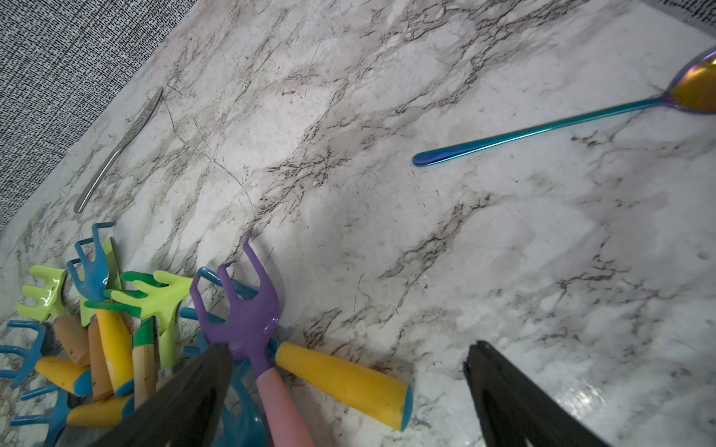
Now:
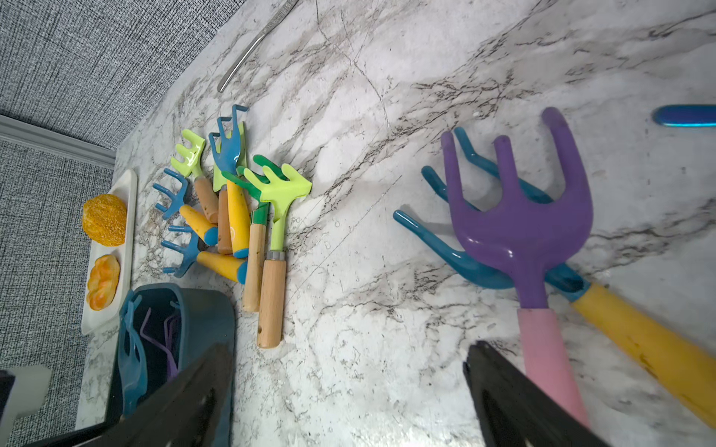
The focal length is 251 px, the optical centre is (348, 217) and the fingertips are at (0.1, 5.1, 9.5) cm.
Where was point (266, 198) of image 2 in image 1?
[148, 312]
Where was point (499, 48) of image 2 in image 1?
[317, 132]
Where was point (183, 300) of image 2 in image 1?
out of view
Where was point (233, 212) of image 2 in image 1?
[108, 344]
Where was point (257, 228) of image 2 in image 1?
[141, 350]
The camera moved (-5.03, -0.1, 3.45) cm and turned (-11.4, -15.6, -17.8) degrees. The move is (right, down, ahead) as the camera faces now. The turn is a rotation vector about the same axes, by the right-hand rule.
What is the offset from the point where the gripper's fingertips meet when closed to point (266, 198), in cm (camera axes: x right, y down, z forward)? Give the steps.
In image 1: (148, 312)
Lens distortion: small
Without the rotation = (148, 312) rotated by (11.4, 15.6, 17.8) degrees = (237, 205)
Disparity in x = 237 - 266 = -29 px
Pixels from centre = 237 - 348 = -111 px
Depth = (focal length · move right - pixels from centre · move ahead) / disparity = (251 · (-5.03) - (-111) · 3.45) / (-29) = (-1262.53 - (-382.95)) / (-29) = -879.58 / (-29) = 30.3 cm
Right of the camera ≈ -9.8 cm
Down from the camera ≈ -2.1 cm
From the fingertips = (right, down, depth) - fingertips = (-9.8, -2.1, 30.3) - (0.1, 5.1, 9.5) = (-9.9, -7.2, 20.8) cm
Would closing now pinch that exact spot? no
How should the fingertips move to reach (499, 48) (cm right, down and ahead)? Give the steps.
In image 1: (317, 132)
Lens distortion: small
Without the rotation = (317, 132) rotated by (11.4, 15.6, 17.8) degrees = (425, 75)
Disparity in x = 425 - 499 = -74 px
Pixels from centre = 425 - 348 = 77 px
Depth = (focal length · move right - pixels from centre · move ahead) / disparity = (251 · (-5.03) - 77 · 3.45) / (-74) = (-1262.53 - 265.65) / (-74) = -1528.18 / (-74) = 20.7 cm
Right of the camera ≈ 12.5 cm
Down from the camera ≈ -12.9 cm
From the fingertips = (right, down, depth) - fingertips = (12.5, -12.9, 20.7) - (0.1, 5.1, 9.5) = (12.4, -18.0, 11.2) cm
Would closing now pinch that exact spot? no
